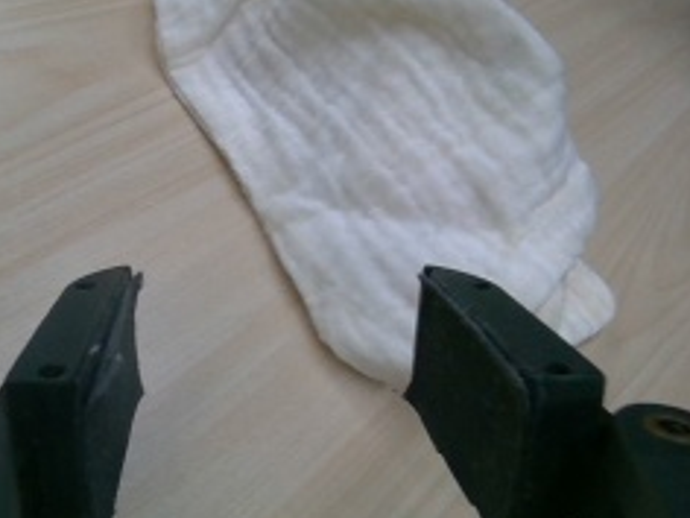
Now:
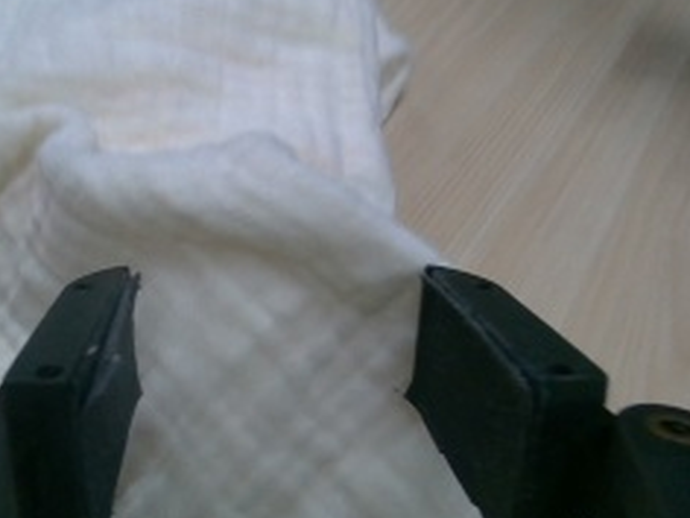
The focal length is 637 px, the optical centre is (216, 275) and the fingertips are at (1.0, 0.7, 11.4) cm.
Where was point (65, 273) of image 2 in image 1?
[291, 43]
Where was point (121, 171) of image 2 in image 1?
out of view
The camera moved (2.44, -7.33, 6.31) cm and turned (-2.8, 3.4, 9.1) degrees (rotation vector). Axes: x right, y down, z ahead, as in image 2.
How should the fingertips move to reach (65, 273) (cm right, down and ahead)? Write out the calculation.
Same point in image 1: (291, 43)
Lens distortion: small
Corrected for the turn = (291, 43) rotated by (2.8, -3.4, -9.1) degrees = (213, 2)
Parallax in y = 2 - 273 = -271 px
Pixels from centre = 2 - 275 = -273 px
Depth = (focal length · move down - pixels from centre · move ahead) / parallax = (637 · (-7.33) - (-273) · 6.31) / (-271) = (-4669.21 - (-1722.63)) / (-271) = -2946.58 / (-271) = 10.9 cm
Right of the camera = (x - centre x) · depth / focal length = (65 - 216) · 10.9 / 637 = -2.6 cm
Down from the camera = (y - centre y) · depth / focal length = (273 - 275) · 10.9 / 637 = 0.0 cm
From the fingertips = (right, down, depth) - fingertips = (-2.6, 0.0, 10.9) - (1.0, 0.7, 11.4) = (-3.6, -0.7, -0.5) cm
If I closed now, would that point be between the fingertips? maybe
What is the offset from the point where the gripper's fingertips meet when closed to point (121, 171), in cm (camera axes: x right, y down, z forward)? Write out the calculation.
Same point in image 1: out of view, so can't triangulate
Depth ≈ 10.4 cm
Right of the camera = (x - centre x) · depth / focal length = (121 - 216) · 10.4 / 637 = -1.6 cm
Down from the camera = (y - centre y) · depth / focal length = (171 - 275) · 10.4 / 637 = -1.7 cm
From the fingertips = (right, down, depth) - fingertips = (-1.6, -1.7, 10.4) - (1.0, 0.7, 11.4) = (-2.6, -2.4, -1.0) cm
If I closed now, would that point be between the fingertips? no
